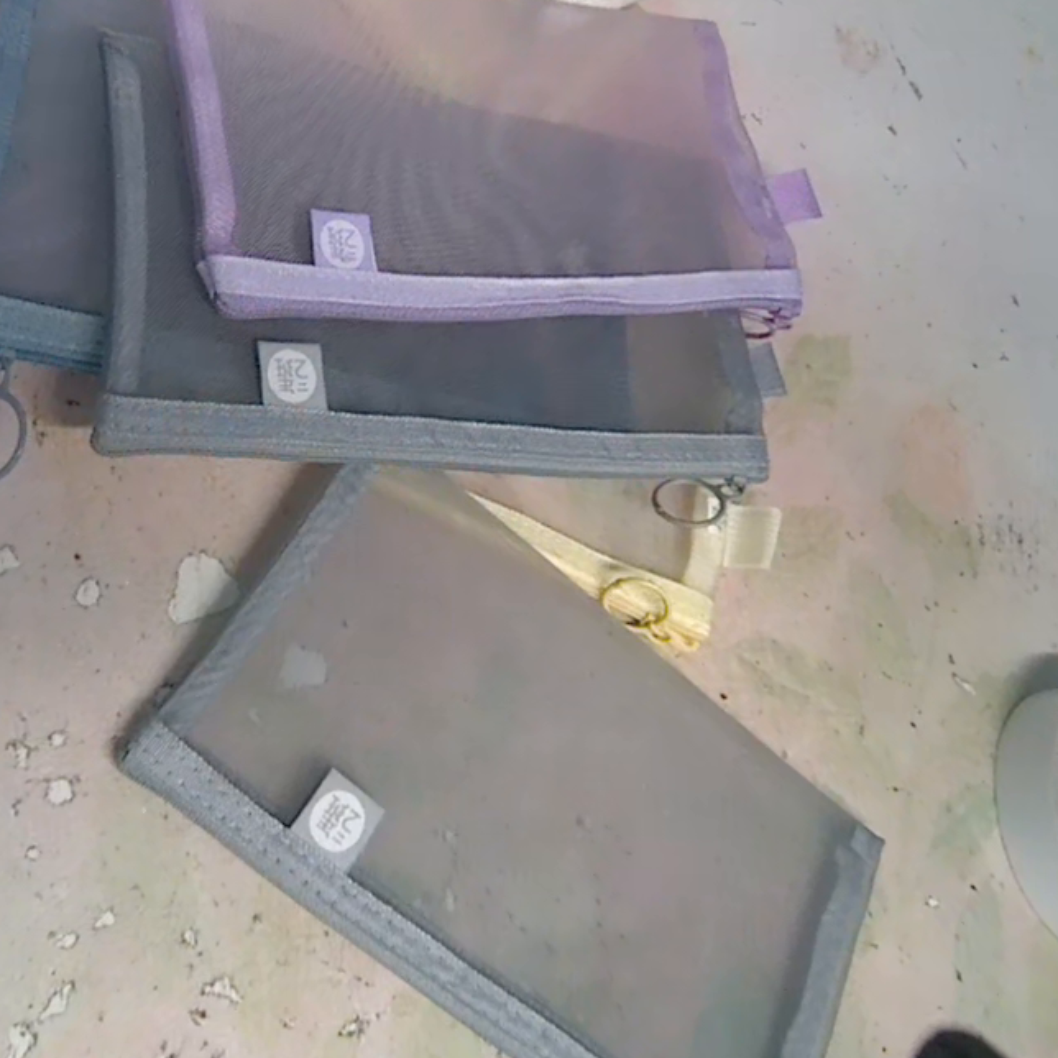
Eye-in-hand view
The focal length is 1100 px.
**if the fingers only open to 0.26 m, is the grey pouch located at [459, 763] too wide for them? Return a boolean.**
False

**Up or down in the image: which way must the grey pouch located at [459, 763] move to reach the purple-trimmed pouch located at [459, 155]?**
up

